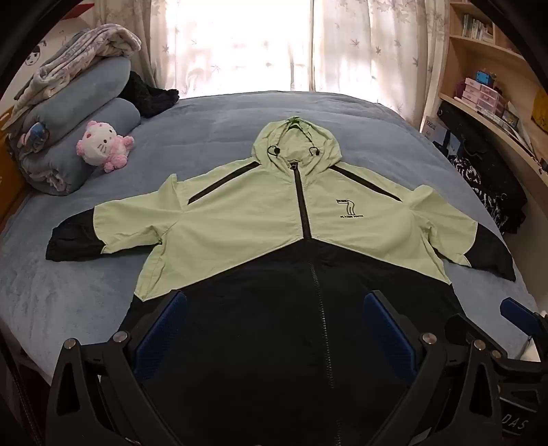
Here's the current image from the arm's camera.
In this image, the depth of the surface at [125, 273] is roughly 28 centimeters.
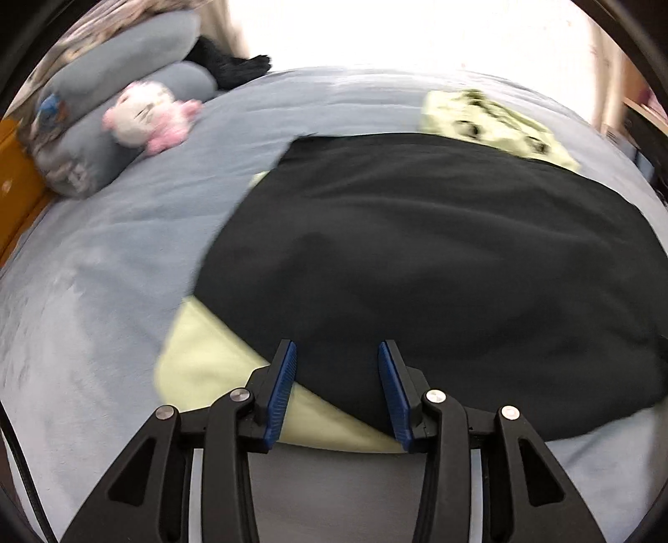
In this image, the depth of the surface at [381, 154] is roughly 22 centimeters.
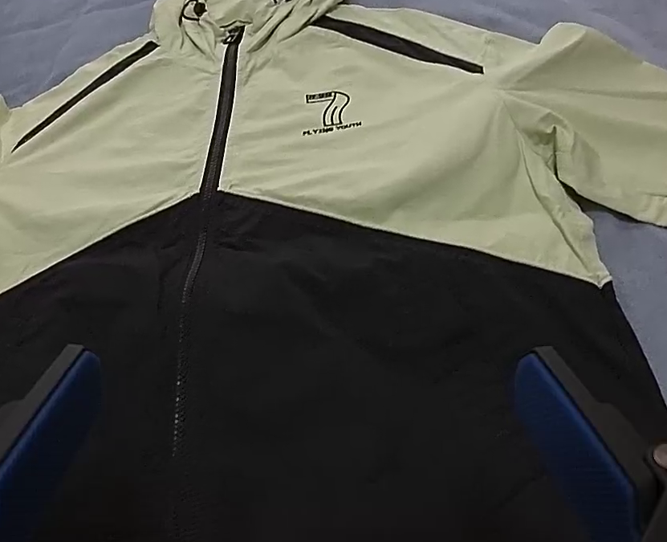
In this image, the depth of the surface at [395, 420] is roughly 23 centimeters.
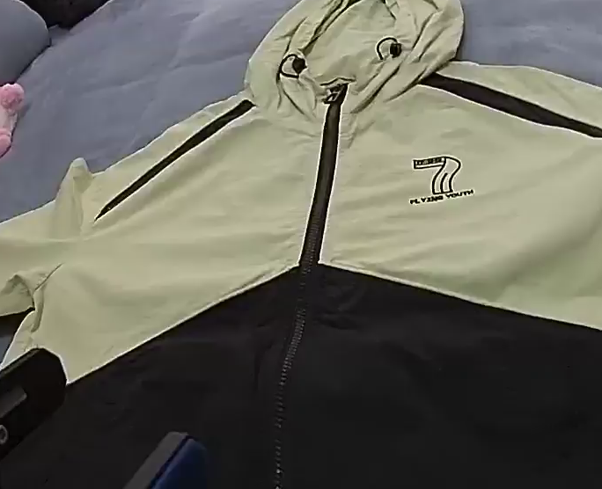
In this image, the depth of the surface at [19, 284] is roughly 42 centimeters.
